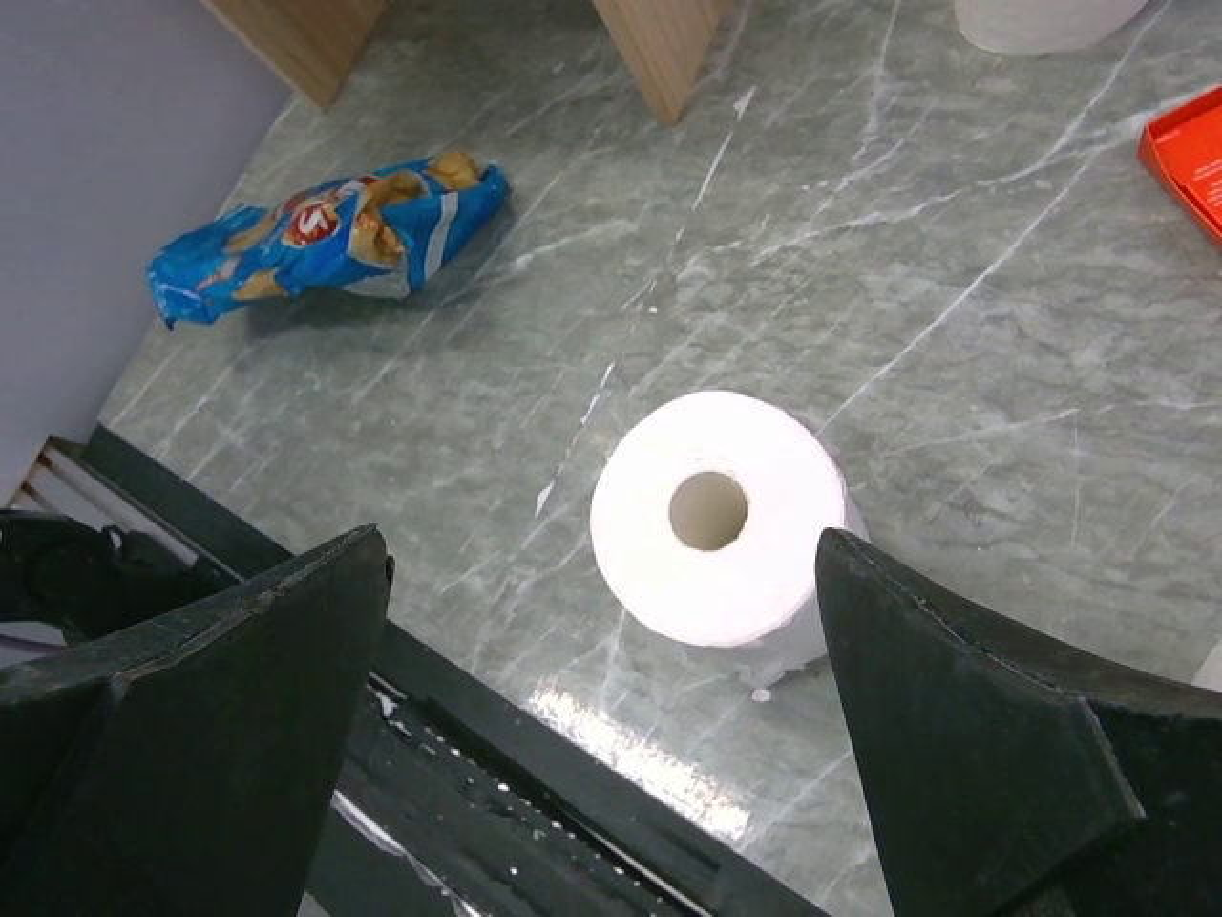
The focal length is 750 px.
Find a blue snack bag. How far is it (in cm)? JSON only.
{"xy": [375, 234], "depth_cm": 46.3}
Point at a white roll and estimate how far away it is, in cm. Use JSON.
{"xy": [718, 491], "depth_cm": 32.0}
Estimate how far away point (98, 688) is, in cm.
7.1
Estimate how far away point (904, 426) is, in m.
0.396
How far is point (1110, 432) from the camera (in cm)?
35.5
